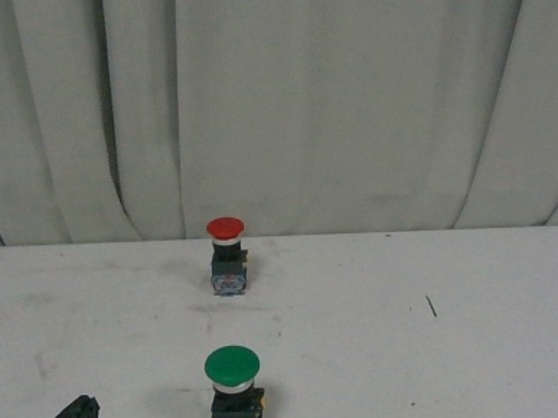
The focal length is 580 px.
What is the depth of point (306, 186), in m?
0.67
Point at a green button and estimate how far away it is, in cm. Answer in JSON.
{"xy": [232, 366], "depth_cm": 40.1}
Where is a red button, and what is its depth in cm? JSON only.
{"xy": [227, 227], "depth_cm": 58.0}
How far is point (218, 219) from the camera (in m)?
0.59
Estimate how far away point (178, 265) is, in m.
0.66
